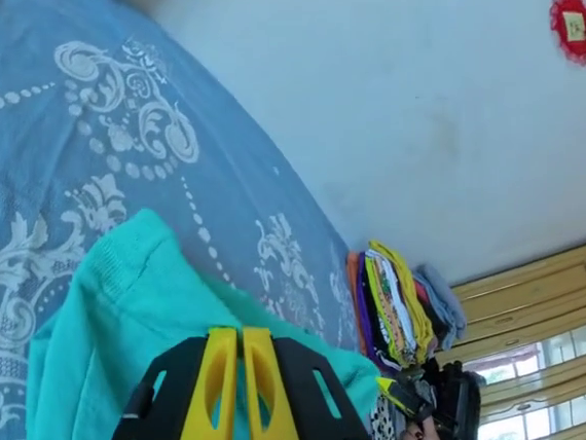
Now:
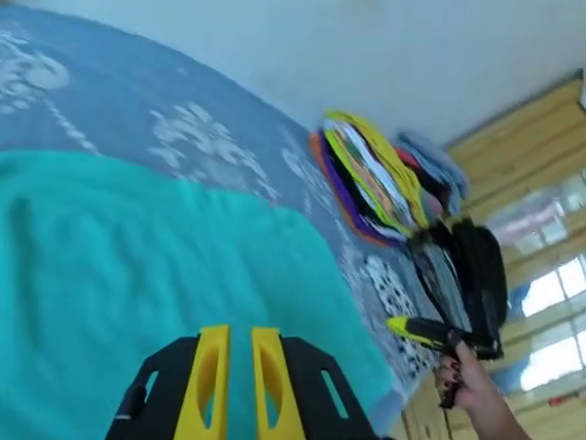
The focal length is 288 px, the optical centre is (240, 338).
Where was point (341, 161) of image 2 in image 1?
[372, 293]
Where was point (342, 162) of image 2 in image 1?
[372, 294]
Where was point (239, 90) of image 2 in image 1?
[309, 199]
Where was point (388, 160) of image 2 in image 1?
[411, 304]
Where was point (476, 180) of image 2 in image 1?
[473, 322]
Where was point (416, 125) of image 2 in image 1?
[435, 260]
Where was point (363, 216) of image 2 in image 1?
[376, 347]
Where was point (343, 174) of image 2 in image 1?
[370, 304]
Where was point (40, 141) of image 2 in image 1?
[176, 233]
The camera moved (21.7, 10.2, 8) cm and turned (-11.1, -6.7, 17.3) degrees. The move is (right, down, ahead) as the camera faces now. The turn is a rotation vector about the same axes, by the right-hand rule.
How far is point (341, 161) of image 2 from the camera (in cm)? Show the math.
In image 1: (372, 293)
Lens distortion: too large to triangulate
Depth by eye ≈ 109.2 cm
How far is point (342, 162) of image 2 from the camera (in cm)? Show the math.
In image 1: (372, 294)
Lens distortion: too large to triangulate
Depth by eye ≈ 108.9 cm
